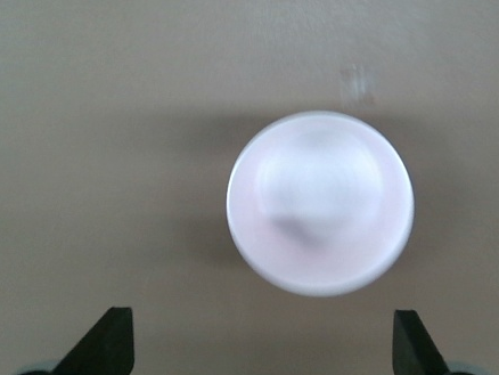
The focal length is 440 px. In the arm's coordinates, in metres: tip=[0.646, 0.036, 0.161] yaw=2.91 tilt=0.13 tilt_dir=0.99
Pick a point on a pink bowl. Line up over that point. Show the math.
Pink bowl: pixel (319, 203)
Going straight down, the gripper lands at: (288, 188)
Offset right in the image ≈ 0.023 m
Offset up in the image ≈ -0.012 m
Image right, in the arm's axes = (cos(yaw), sin(yaw)) = (cos(2.91), sin(2.91)) = (-0.973, 0.230)
Image up, in the arm's axes = (-sin(yaw), cos(yaw)) = (-0.230, -0.973)
Move = offset right × image right + offset up × image up = 0.023 × (-0.973, 0.230) + (-0.012) × (-0.230, -0.973) = (-0.020, 0.017) m
Target = tip + move = (0.646, 0.036) + (-0.020, 0.017) = (0.626, 0.053) m
Distance to move = √((-0.020)² + 0.017²) = 0.026 m
Lined up before the move (within 0.02 m)? 0.026 ≥ 0.02, so no
